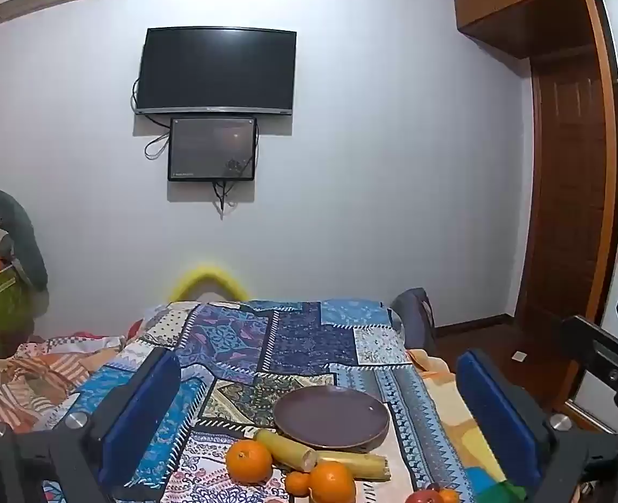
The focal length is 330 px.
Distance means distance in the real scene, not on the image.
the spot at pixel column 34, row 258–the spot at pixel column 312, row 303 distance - 1.36 metres
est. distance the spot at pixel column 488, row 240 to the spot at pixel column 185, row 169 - 1.86 metres
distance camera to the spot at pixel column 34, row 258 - 1.18 metres
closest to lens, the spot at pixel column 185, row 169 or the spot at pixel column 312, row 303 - the spot at pixel column 312, row 303
